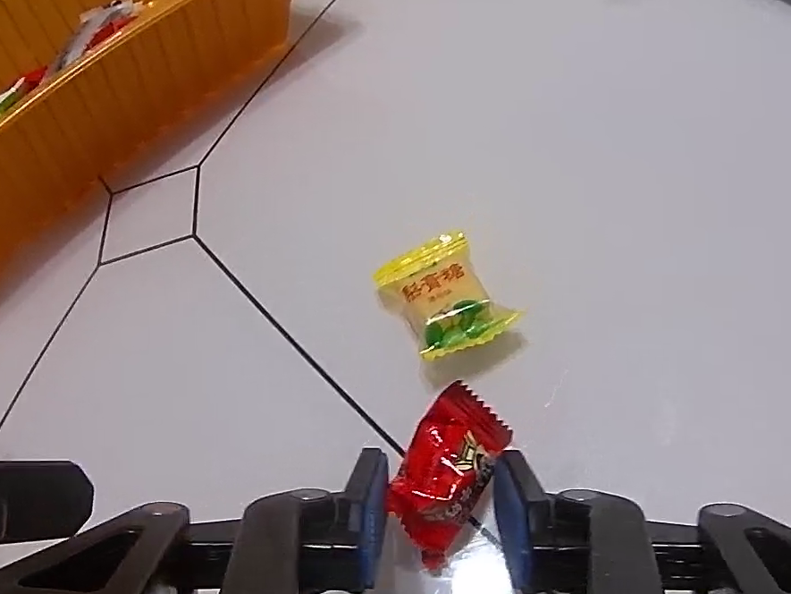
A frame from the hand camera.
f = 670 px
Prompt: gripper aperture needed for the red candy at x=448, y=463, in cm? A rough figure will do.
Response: The red candy at x=448, y=463: about 2 centimetres.

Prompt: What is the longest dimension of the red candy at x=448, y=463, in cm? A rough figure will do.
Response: It measures roughly 4 centimetres.

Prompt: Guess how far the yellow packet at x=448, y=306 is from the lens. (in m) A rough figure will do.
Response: Roughly 0.20 metres from the viewpoint.

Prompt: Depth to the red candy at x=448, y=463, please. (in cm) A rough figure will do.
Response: That's 14 centimetres.

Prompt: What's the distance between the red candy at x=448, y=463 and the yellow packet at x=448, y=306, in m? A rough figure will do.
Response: Looks like 0.06 metres.

